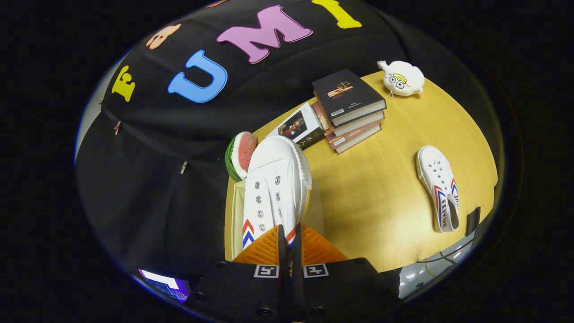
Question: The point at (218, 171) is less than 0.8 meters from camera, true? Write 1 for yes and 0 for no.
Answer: 0

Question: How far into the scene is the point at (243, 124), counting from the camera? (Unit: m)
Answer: 0.842 meters

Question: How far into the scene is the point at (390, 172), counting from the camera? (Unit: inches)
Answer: 12.6 inches

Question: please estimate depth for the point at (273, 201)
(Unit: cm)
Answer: 15.1 centimeters

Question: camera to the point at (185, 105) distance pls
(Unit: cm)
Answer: 63.1 centimeters

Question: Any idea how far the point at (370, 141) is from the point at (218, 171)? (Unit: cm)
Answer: 107.9 centimeters

